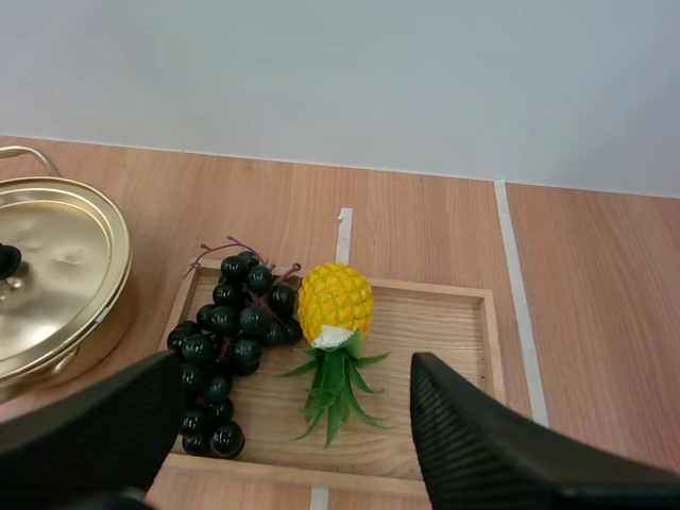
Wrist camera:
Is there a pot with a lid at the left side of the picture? Yes, a gold-coloured pot with a lid is partly visible on the left.
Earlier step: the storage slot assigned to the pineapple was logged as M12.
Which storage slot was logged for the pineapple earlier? The pineapple's storage slot was logged as M12.
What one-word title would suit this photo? Fruit
The wooden tray at (445, 328) or point (109, 449), which one's closer? Point (109, 449)
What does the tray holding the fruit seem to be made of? Light-coloured wood
